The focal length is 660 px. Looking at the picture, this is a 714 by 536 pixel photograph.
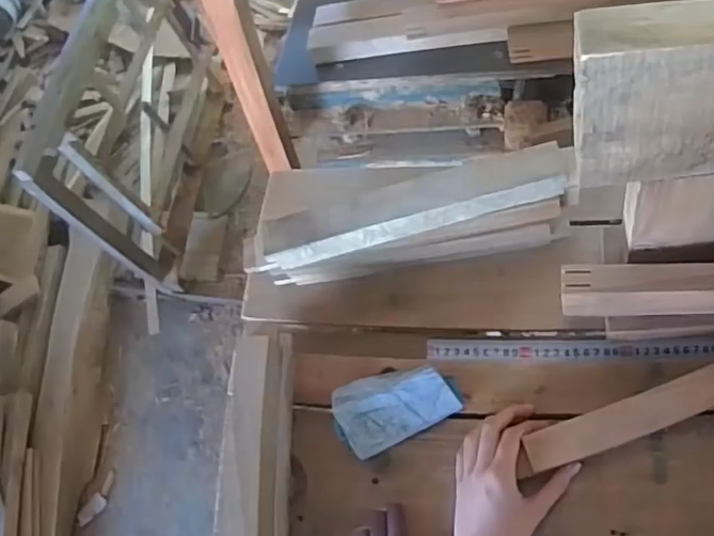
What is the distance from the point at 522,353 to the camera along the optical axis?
24.95 inches

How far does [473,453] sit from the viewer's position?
1.857 feet

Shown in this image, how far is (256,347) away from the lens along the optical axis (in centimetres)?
63.5

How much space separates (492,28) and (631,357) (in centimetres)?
49.3

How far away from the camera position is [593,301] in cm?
54.4

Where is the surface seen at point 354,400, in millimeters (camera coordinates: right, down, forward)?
(-5, 126, 625)

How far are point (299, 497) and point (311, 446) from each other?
0.182ft

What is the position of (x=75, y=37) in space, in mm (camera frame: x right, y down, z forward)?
(-623, -456, 1250)

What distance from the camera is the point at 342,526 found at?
60.3cm

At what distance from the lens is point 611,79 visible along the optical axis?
34.2 cm

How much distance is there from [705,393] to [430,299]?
29.2cm

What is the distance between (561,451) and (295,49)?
2.376 ft

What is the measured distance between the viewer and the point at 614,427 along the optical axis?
537mm

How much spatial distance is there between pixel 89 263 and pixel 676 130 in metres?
1.973

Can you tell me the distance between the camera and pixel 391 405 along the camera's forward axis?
615mm

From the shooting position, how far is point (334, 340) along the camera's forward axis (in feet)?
2.344

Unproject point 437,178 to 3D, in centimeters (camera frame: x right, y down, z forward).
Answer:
(7.3, -8.2, 59.3)
